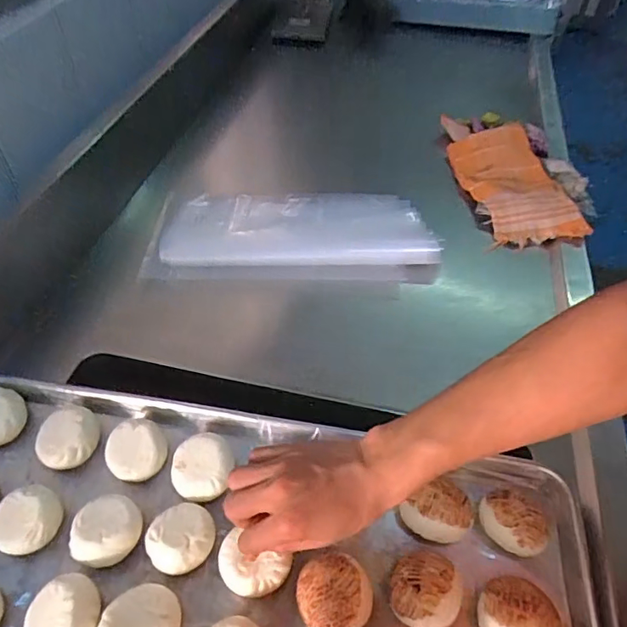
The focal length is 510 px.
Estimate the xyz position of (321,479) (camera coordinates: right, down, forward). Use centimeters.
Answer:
(0.6, 12.0, 37.1)

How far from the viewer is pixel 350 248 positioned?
69.8 centimetres

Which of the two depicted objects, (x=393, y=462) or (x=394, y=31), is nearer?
(x=393, y=462)

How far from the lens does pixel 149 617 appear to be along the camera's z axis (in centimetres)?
38.7

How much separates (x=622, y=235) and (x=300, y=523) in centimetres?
66.4

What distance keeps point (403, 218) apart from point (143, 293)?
0.373 m

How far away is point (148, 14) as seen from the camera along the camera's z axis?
0.989 meters

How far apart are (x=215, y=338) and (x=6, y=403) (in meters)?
0.219

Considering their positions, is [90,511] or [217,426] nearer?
[90,511]

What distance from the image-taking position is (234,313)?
0.627 m

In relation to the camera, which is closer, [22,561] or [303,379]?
[22,561]

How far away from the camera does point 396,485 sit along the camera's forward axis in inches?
14.92

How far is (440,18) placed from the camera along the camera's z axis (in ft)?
4.387

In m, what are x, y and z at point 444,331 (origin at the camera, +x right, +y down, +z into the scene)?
(0.166, 0.023, 0.648)

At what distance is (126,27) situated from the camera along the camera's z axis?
0.957 metres

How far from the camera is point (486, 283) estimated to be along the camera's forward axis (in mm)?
708

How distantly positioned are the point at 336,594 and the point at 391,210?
52.0 cm

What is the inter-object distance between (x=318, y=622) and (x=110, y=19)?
1.003 m

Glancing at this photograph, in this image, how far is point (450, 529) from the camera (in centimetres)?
43.7

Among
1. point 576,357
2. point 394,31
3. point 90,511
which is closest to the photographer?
point 576,357

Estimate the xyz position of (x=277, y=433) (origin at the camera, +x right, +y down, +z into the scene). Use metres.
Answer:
(-0.036, 0.118, 0.504)

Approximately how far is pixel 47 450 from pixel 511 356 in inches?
16.52

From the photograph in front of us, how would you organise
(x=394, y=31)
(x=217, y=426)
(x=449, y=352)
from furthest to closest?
(x=394, y=31), (x=449, y=352), (x=217, y=426)
